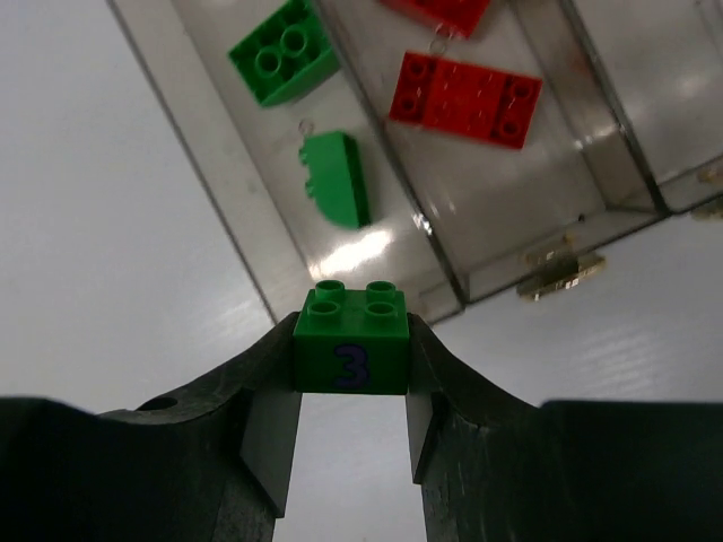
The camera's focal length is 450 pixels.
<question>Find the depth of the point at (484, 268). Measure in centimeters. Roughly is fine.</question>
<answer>Around 23 centimeters</answer>
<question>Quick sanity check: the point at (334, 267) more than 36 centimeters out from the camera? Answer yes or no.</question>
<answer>No</answer>
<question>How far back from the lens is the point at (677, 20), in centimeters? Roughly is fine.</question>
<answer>Around 20 centimeters</answer>
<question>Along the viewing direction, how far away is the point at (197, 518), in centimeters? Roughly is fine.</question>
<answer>Around 6 centimeters</answer>
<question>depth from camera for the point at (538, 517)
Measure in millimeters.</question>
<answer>Around 36 millimeters</answer>
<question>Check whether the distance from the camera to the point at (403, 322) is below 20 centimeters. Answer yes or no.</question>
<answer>Yes</answer>
